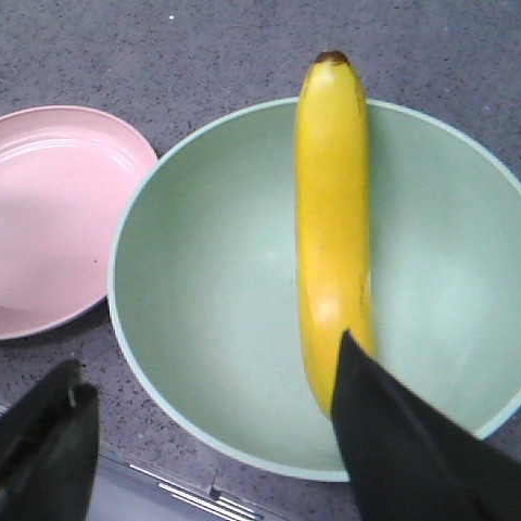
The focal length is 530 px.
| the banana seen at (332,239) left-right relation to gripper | right |
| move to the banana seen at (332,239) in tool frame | right 0.065 m, then down 0.023 m, then forward 0.166 m |
